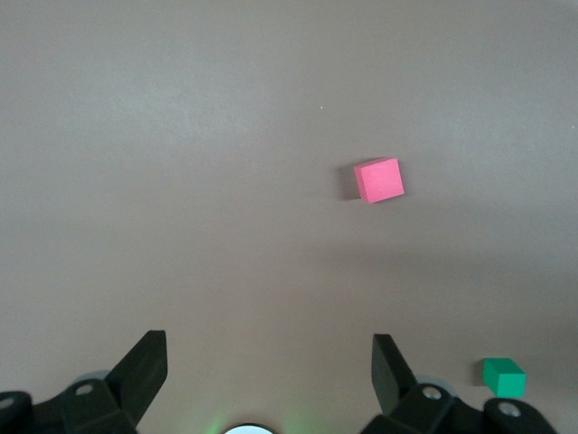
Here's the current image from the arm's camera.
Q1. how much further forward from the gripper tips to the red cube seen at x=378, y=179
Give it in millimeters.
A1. roughly 401 mm

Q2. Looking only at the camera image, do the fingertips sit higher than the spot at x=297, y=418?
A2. yes

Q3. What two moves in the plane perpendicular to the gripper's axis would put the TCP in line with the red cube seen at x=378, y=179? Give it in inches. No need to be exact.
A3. right by 6 in and up by 4 in

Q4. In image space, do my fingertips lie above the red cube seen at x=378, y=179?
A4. no

